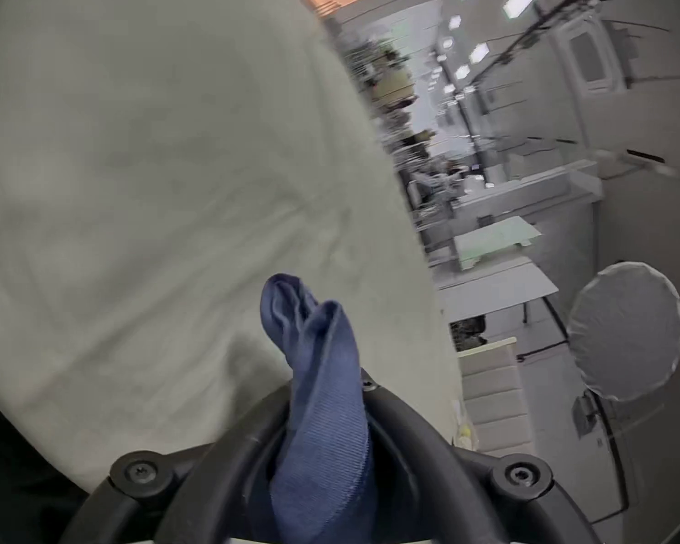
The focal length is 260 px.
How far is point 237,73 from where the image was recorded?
19.1 cm

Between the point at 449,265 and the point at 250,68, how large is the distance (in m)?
4.674

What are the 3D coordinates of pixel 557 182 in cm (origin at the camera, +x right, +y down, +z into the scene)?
(520.7, -202.2, 452.0)

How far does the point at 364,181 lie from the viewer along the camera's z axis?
0.531 meters

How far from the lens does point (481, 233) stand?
4.363m

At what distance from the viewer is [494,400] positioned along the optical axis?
1.076 m

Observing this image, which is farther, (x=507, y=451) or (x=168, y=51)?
(x=507, y=451)

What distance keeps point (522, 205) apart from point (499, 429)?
5.964 meters

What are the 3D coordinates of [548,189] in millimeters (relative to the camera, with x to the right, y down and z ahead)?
(4988, -1871, 4687)

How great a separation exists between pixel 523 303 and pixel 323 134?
126.83 inches

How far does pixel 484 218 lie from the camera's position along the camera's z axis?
5492 millimetres

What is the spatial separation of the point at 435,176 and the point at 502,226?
5.534 ft

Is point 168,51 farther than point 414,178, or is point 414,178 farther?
point 414,178

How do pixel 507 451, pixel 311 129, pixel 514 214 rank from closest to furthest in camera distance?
pixel 311 129 → pixel 507 451 → pixel 514 214

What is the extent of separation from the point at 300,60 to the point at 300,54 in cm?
3.3

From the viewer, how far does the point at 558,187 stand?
4.560 meters

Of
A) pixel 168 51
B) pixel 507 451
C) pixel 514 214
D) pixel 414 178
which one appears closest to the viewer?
pixel 168 51

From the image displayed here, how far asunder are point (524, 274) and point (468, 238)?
1478mm

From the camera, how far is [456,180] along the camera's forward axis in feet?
12.552

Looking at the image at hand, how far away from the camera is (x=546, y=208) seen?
493.3 cm

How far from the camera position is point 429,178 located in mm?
3960

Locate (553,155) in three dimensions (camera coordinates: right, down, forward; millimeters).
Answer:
(5944, -3075, 5102)
